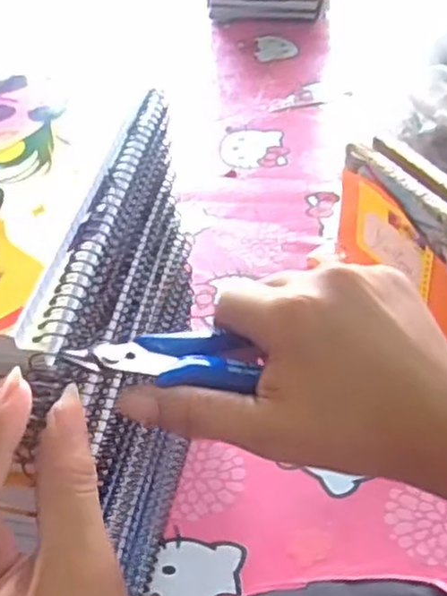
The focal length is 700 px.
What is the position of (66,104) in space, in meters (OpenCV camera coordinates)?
(-0.079, -0.097, 0.369)

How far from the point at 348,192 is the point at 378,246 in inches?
2.13

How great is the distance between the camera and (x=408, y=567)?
0.41 meters

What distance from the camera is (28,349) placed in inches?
9.58

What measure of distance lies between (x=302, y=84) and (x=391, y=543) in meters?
0.64

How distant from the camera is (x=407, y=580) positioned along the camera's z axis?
400 millimetres

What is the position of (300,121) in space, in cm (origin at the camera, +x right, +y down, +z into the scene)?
(9.0, -19.9, 81.5)

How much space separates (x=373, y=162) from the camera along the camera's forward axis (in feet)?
1.78

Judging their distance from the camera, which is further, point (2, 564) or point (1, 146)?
point (1, 146)

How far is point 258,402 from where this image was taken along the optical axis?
0.817 ft

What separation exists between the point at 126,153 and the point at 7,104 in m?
0.08

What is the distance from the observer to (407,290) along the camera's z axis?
0.27 metres

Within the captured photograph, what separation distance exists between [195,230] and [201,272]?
2.34 inches

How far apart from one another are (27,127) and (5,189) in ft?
0.18

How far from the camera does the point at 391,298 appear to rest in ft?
0.85

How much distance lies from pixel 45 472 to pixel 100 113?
0.650ft

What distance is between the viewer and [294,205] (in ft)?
2.27

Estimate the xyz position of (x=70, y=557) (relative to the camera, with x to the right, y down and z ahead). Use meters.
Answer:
(-0.049, 0.083, 0.217)

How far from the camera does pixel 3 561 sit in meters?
0.24
